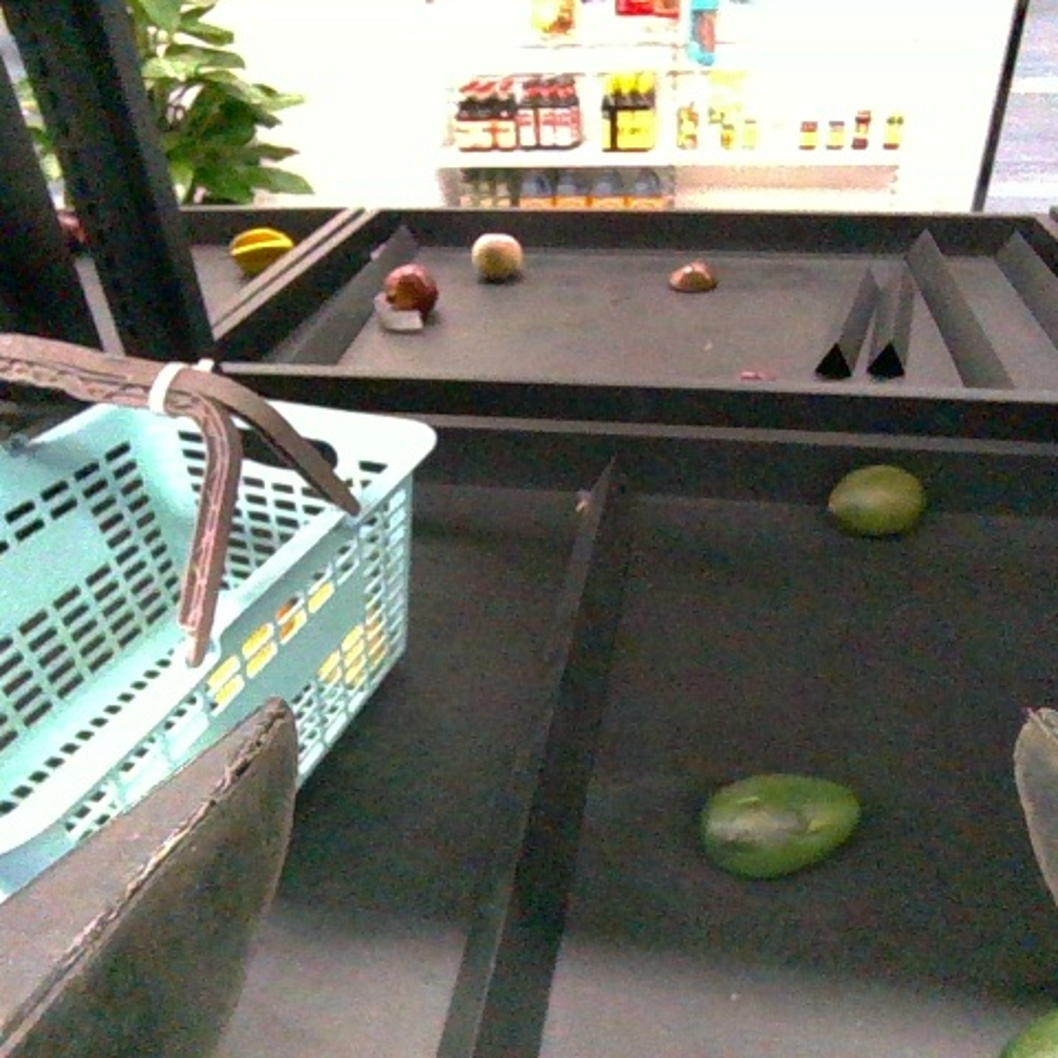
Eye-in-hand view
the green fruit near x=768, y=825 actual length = 9.3 centimeters
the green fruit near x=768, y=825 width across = 5.9 centimeters
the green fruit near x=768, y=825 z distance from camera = 53.0 centimeters
